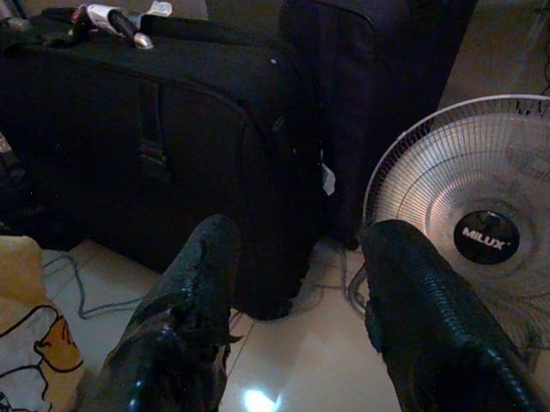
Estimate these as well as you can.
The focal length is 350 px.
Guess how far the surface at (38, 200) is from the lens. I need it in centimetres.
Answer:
approx. 92.6 cm
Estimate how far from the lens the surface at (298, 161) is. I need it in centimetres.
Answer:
approx. 58.3 cm
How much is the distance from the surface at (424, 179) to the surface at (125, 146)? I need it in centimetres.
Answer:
approx. 51.7 cm
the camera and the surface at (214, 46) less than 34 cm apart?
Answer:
no
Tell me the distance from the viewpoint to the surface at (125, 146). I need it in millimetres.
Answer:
approx. 573 mm
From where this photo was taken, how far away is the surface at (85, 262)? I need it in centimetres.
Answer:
approx. 95.1 cm
